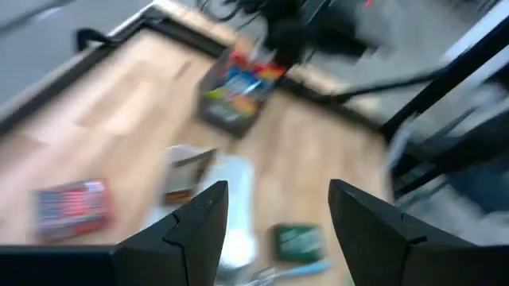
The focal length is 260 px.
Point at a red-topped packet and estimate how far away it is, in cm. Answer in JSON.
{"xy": [73, 202], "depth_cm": 33.5}
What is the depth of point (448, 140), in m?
0.813
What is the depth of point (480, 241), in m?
1.935
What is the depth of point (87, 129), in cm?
44.6
